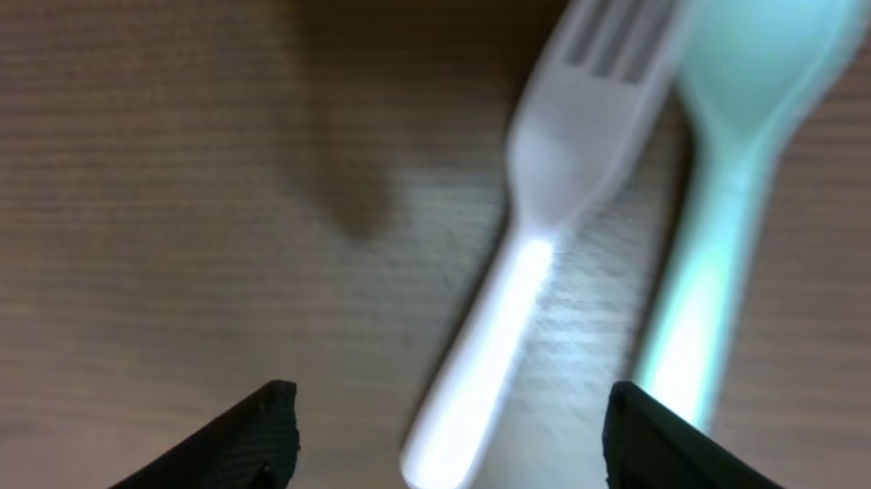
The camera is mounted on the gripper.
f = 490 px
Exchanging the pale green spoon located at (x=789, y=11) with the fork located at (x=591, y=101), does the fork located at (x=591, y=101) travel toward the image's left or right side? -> right
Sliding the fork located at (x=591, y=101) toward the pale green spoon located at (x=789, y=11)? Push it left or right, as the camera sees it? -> right
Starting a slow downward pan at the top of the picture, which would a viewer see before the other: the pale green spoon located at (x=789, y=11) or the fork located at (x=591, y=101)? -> the pale green spoon
